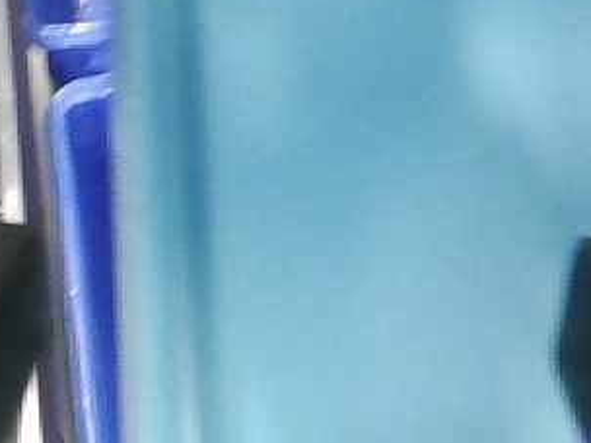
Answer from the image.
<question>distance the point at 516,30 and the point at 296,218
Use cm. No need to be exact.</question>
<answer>About 9 centimeters.</answer>
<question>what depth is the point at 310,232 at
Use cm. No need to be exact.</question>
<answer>It's about 28 centimeters away.</answer>
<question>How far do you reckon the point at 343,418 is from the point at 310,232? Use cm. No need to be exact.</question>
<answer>Straight line: 5 centimeters.</answer>
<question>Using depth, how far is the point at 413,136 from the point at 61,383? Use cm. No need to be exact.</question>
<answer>Estimated: 13 centimeters.</answer>
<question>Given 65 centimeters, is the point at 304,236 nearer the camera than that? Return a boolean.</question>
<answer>True</answer>
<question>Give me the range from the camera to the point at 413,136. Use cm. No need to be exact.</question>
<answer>28 centimeters.</answer>
